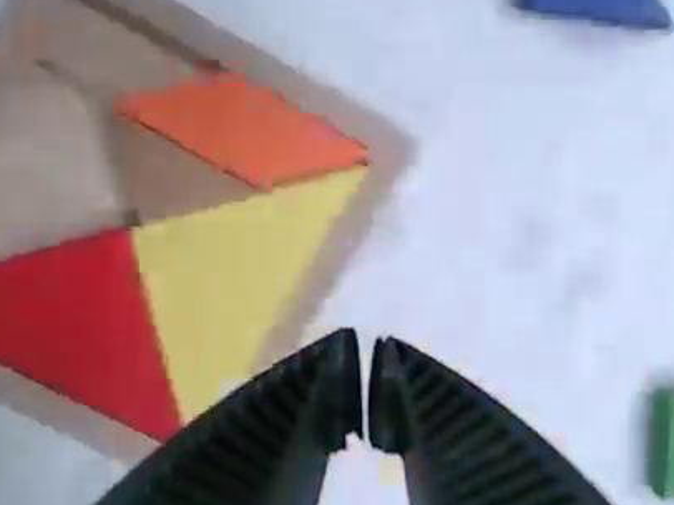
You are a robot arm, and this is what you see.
Which object, pixel (503, 469) or pixel (634, 442), has more distance to the camera?
pixel (634, 442)
What depth does the camera see pixel (463, 349) at? [cm]
22.4 centimeters
Distance between pixel (394, 103) and pixel (522, 115) please
[cm]
3.9 centimeters
Say whether pixel (394, 103) is located less than 9 centimeters from the camera that shot this. Return a boolean.
false
In this picture, how far from the camera is pixel (113, 417)? [cm]
21.4 centimeters
Can you tell how far pixel (73, 151) is from the camera? [cm]
21.6 centimeters
If I'm looking through this camera, how far away is pixel (522, 115)? [cm]
22.0 centimeters
